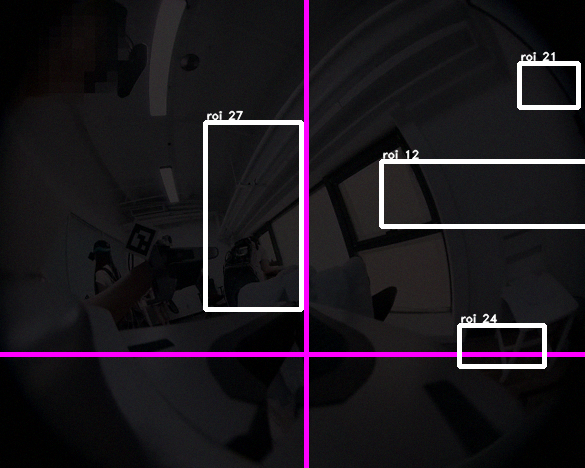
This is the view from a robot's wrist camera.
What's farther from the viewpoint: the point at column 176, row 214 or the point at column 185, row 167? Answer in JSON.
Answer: {"value": "point at column 176, row 214"}
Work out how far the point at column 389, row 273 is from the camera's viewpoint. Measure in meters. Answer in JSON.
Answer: {"value_m": 1.21}
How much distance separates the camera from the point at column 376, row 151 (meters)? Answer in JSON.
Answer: {"value_m": 1.06}
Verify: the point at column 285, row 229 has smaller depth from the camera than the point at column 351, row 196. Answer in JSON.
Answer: {"value": false}
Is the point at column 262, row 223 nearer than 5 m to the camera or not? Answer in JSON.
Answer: {"value": true}
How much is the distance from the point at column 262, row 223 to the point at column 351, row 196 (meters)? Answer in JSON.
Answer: {"value_m": 1.97}
